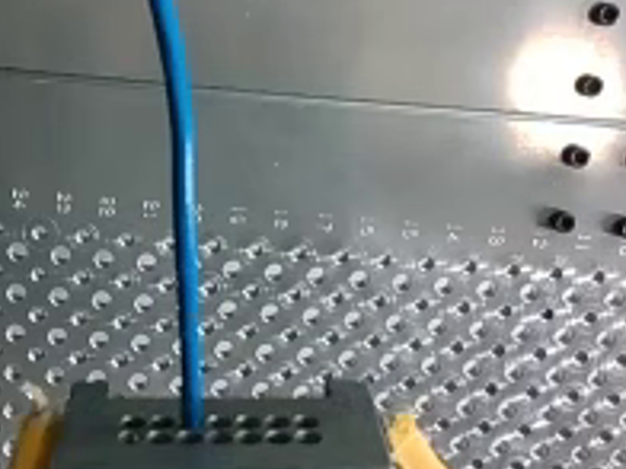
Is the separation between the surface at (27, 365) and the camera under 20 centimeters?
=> No.
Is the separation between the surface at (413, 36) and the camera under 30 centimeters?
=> No.
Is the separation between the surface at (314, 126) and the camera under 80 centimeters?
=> Yes.
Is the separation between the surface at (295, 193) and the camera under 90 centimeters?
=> Yes.
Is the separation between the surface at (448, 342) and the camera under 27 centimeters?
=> No.
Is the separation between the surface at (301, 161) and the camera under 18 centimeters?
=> No.
